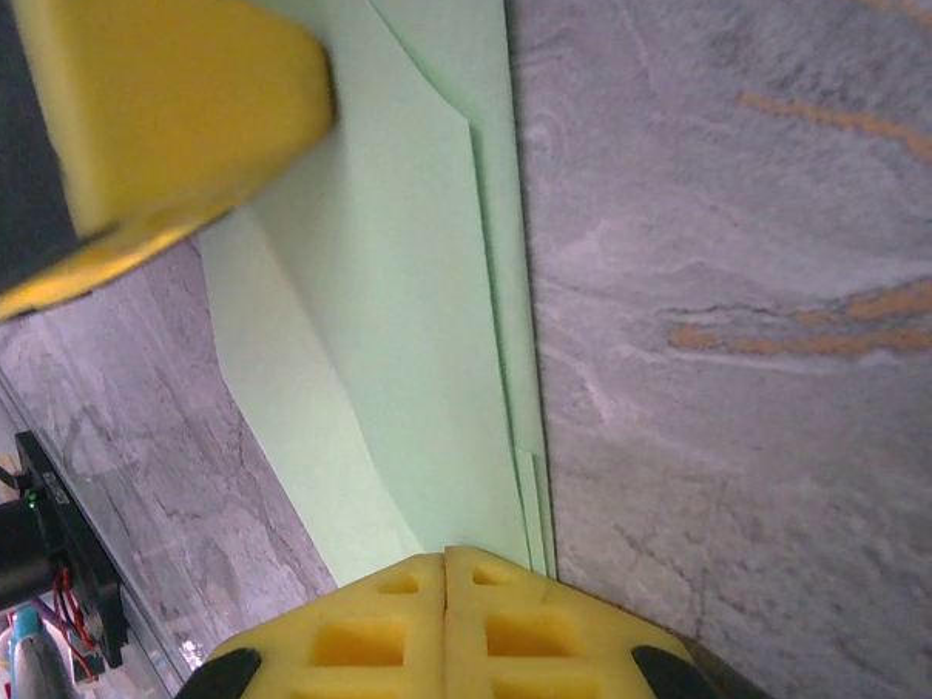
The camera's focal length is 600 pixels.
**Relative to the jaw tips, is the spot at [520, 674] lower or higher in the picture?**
lower

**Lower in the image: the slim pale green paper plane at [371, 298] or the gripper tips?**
the gripper tips

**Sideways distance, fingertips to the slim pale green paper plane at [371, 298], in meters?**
left 0.012 m

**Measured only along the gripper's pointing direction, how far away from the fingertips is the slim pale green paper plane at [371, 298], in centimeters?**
1.9 cm

